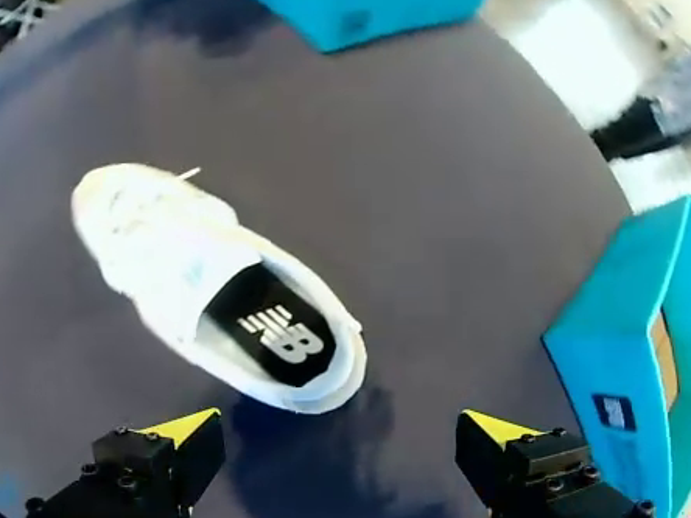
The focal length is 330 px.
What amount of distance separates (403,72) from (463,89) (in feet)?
0.264

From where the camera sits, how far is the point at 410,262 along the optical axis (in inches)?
11.82

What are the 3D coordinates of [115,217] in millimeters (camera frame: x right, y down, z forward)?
(-164, -35, 193)

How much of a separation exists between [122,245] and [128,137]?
0.189 meters

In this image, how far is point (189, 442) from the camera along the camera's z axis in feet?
0.298

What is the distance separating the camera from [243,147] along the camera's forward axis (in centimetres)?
30.0

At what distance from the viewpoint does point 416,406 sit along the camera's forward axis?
0.889ft

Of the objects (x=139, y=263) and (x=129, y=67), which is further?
(x=129, y=67)

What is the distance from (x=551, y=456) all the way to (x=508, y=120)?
42.3 centimetres

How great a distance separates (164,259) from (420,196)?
241mm

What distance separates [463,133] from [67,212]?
0.451 meters

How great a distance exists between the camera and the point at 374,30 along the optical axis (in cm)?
34.3

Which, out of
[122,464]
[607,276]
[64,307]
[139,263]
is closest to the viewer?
[122,464]

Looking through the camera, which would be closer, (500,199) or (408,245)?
(408,245)

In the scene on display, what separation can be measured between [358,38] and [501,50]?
25.4cm

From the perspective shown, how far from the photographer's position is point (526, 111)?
38.3 cm

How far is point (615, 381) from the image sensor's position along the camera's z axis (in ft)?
0.717

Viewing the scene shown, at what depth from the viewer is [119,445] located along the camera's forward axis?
2.78 inches

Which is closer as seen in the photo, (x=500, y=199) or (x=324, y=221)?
(x=324, y=221)

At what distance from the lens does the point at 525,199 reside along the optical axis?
343 millimetres

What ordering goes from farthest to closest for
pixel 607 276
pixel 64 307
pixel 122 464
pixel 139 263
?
pixel 607 276 > pixel 64 307 > pixel 139 263 > pixel 122 464

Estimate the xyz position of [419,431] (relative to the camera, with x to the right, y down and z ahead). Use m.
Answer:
(0.069, 0.157, 0.266)

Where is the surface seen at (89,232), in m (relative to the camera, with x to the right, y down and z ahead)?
(-0.195, -0.027, 0.195)
